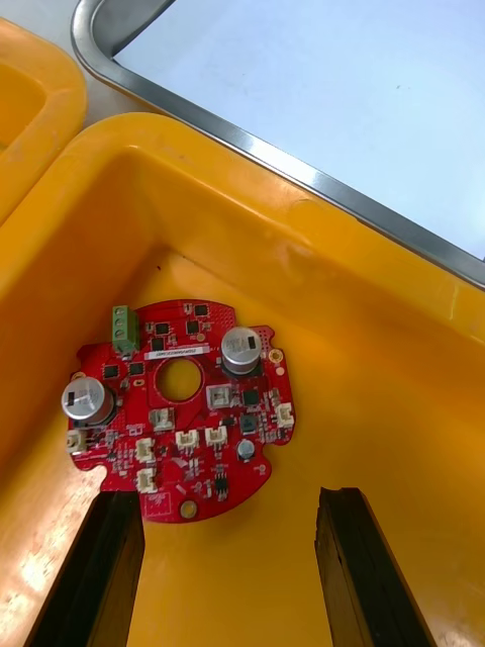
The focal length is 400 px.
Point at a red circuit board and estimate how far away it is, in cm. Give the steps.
Pixel: (214, 479)
Opposite edges: (182, 300), (182, 522)
Span in the image = 522 - 300 = 222 px
Actual span ≈ 9.0 cm
Depth = focal length × actual span / span in the image = 400 × 9.0 / 222 = 16.2 cm
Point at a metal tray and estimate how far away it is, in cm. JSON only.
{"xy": [96, 32], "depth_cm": 19.1}
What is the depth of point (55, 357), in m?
0.160
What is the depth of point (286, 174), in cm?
16.7
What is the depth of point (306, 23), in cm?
22.7
